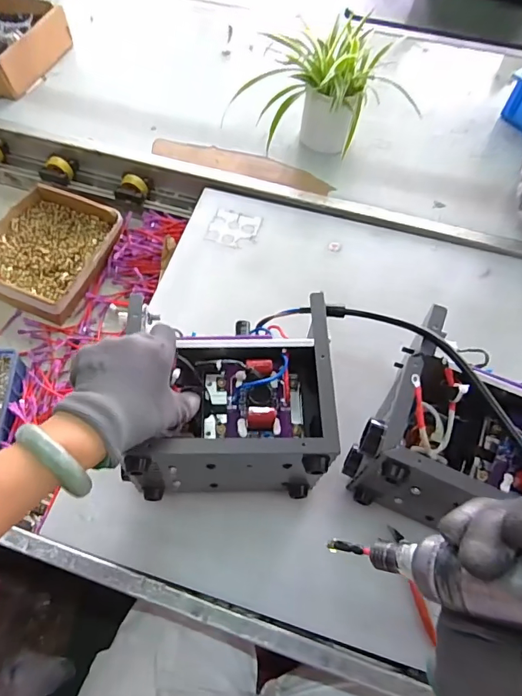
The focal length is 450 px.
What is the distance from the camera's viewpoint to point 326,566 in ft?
1.631

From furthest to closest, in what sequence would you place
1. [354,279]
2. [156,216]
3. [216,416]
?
[156,216]
[354,279]
[216,416]

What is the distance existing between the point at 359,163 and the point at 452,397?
0.519 meters

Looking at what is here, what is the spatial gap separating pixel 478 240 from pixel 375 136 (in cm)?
25.9

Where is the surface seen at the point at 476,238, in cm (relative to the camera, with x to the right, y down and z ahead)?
(33.1, -16.5, 75.2)

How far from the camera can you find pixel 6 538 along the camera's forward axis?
0.484 m

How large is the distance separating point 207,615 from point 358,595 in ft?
0.540

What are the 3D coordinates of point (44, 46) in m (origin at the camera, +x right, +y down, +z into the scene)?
(-0.418, -0.572, 0.907)

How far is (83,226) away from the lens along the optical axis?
2.623 ft

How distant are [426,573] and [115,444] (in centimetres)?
22.6

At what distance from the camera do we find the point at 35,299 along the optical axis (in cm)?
70.9

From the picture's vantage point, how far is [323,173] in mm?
808

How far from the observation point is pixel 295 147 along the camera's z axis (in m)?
0.839

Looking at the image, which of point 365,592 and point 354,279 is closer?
point 365,592

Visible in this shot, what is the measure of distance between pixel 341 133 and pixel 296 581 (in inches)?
26.42

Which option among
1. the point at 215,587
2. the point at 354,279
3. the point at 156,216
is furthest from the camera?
the point at 156,216

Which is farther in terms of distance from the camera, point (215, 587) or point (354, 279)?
point (354, 279)

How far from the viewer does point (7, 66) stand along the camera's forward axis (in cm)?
84.6

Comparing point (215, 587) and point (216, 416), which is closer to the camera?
point (216, 416)

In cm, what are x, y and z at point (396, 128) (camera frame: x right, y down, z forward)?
(23.2, -37.6, 85.4)

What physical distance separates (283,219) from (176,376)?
41.3 centimetres

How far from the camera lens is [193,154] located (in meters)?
0.817

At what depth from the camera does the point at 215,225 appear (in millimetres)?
745
